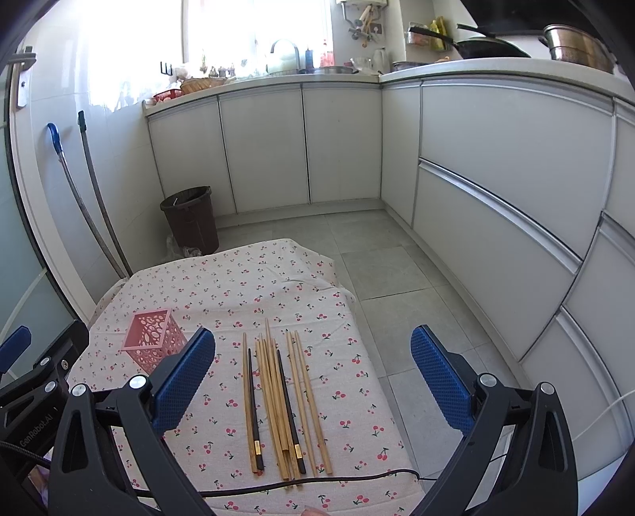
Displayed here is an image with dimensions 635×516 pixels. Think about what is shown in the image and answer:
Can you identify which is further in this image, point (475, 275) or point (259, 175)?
point (259, 175)

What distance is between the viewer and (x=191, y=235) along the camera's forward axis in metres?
1.01

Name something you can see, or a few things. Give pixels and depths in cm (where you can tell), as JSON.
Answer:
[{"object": "black cable", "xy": [357, 478]}, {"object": "cherry-print cloth", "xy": [222, 290], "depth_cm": 49.0}]

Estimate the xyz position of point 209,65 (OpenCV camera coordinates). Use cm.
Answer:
(-73.2, -138.8, 118.6)

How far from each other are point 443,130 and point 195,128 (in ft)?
3.56

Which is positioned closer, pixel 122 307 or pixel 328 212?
pixel 122 307

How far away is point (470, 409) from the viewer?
0.06 m

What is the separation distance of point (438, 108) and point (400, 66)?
1.527 feet

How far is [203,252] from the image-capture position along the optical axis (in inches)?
42.11

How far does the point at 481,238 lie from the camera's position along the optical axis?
582 millimetres

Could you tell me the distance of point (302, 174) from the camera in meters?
1.21

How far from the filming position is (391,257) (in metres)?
1.01

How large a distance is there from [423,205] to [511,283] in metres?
0.51

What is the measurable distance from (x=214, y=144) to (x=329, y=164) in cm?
59.8

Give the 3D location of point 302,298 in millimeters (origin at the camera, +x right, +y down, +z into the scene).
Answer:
(-20, 69, 468)

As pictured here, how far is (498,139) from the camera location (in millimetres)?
421

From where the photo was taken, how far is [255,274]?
52.7cm

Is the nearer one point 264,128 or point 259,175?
point 264,128
